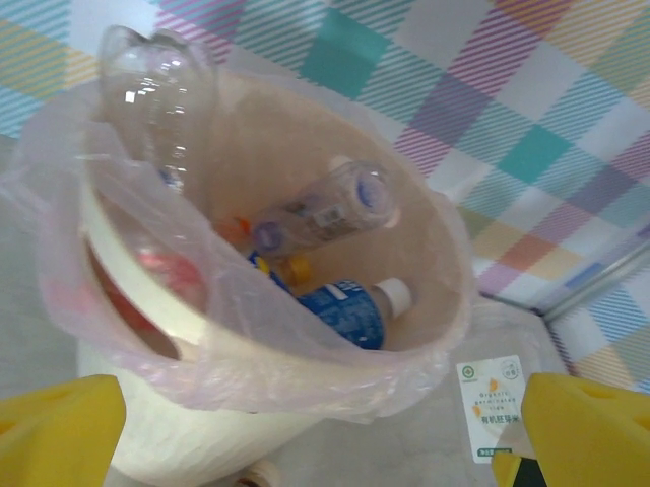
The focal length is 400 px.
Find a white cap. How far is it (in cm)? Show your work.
Position in the image: (398, 293)
Opposite edges: (386, 279), (405, 311)
Size in the image = sqrt((405 - 386)^2 + (311 - 279)^2) = 37 px
Actual size: about 3.0 cm
Distance = focal length * actual size / size in the image = 400 * 3.0 / 37 = 32.4 cm
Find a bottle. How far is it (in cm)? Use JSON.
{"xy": [350, 202], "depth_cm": 29.1}
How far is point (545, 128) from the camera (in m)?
0.599
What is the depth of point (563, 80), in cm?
54.6
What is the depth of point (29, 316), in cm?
41.2
